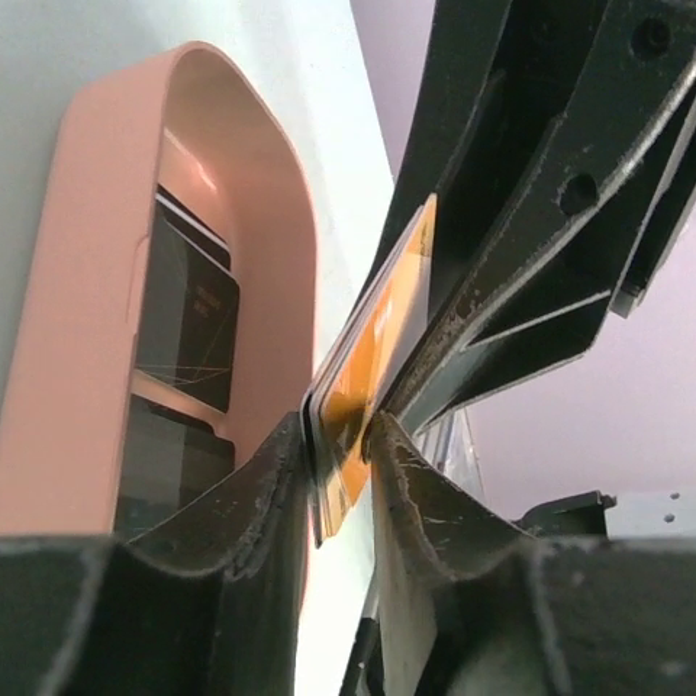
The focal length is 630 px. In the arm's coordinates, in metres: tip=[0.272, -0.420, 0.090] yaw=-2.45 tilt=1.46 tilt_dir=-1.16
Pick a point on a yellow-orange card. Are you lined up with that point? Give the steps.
Yellow-orange card: pixel (383, 325)
Going straight down, the gripper lands at: (117, 448)
Error right in the image: about -0.015 m (measured parallel to the ground, though from here the point appears right of the landing spot)
Error up in the image: about 0.016 m
Image right, in the arm's axes = (cos(yaw), sin(yaw)) = (cos(-2.45), sin(-2.45)) = (-0.770, -0.638)
Image up, in the arm's axes = (-sin(yaw), cos(yaw)) = (0.638, -0.770)
Move = error right * image right + error up * image up = -0.015 * (-0.770, -0.638) + 0.016 * (0.638, -0.770) = (0.022, -0.003) m
Goal = tip + move = (0.272, -0.420) + (0.022, -0.003) = (0.294, -0.423) m
Distance to move = sqrt(0.022^2 + (-0.003)^2) = 0.022 m
Lined up (within 0.02 m)? 0.022 >= 0.02, so no
